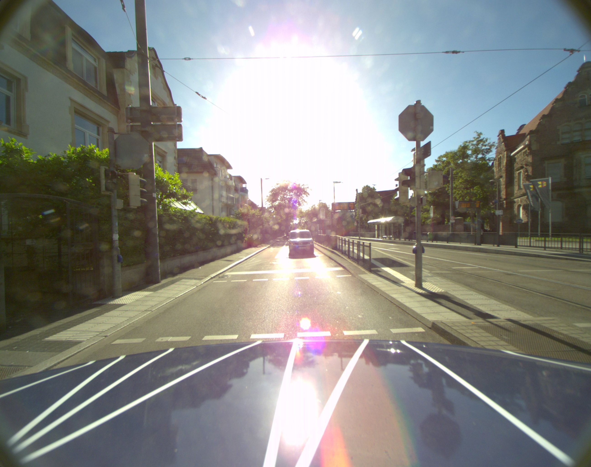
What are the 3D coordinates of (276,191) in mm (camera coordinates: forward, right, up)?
(58237, -5599, 12382)

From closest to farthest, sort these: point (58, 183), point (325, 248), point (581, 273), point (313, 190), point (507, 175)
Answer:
point (58, 183)
point (581, 273)
point (325, 248)
point (507, 175)
point (313, 190)

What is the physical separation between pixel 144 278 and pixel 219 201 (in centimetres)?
2005

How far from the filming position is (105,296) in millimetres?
4964

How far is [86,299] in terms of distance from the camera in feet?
16.3

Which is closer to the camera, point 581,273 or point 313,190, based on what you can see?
point 581,273

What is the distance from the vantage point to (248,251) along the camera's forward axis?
18.6 meters

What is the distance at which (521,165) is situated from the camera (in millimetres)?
28891

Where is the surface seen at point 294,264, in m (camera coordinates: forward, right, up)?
(10.48, -0.12, -1.44)

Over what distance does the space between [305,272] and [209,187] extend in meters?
20.1

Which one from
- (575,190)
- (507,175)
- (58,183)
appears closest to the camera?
(58,183)

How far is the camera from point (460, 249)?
1474cm

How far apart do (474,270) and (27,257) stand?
13552 millimetres

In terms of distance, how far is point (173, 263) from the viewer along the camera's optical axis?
26.0 ft

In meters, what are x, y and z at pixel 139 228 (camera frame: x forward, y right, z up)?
(5.97, -4.53, 0.22)

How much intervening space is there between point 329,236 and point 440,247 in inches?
345

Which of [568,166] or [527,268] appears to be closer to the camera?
[527,268]

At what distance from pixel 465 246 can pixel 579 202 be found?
2475 cm

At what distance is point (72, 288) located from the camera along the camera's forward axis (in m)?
5.04

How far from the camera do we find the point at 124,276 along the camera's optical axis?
5635 mm

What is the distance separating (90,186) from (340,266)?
8772 millimetres

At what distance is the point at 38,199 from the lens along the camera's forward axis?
4976 mm

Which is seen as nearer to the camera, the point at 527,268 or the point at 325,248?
the point at 527,268
